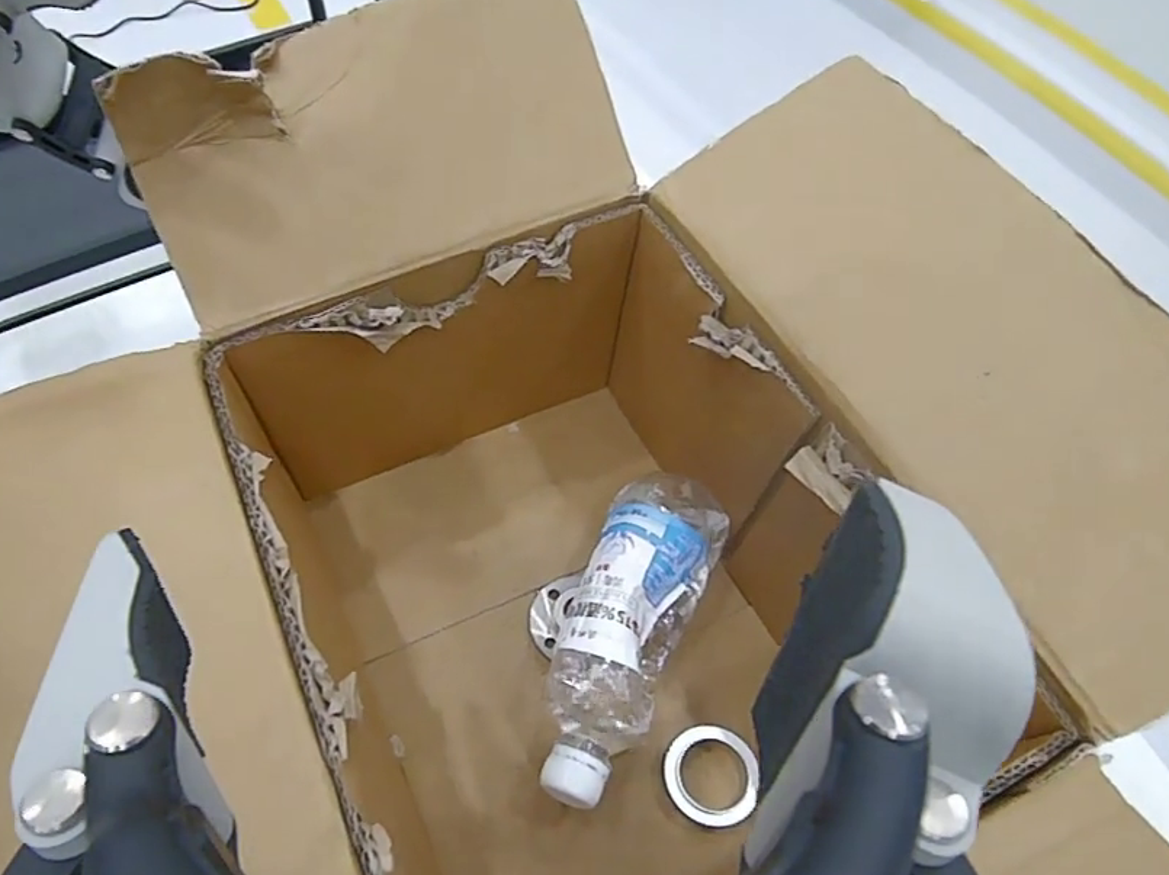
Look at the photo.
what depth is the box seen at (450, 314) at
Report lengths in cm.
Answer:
approx. 36.7 cm
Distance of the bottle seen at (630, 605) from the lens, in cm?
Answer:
approx. 35.0 cm
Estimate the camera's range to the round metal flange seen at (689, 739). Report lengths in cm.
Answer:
approx. 37.5 cm
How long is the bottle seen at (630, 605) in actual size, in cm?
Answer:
approx. 18.1 cm
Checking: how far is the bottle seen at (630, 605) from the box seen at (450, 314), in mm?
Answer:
approx. 174 mm
